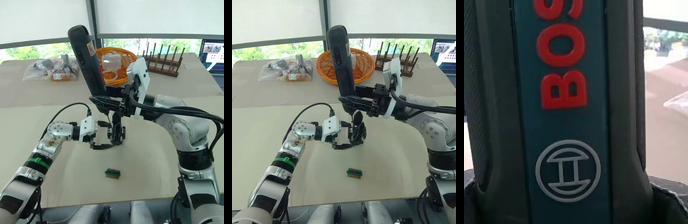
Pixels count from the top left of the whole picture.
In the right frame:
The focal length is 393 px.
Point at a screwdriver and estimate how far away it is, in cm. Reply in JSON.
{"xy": [553, 101], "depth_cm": 6.7}
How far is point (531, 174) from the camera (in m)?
0.070
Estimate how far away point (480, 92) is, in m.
0.069
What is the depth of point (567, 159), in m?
0.069
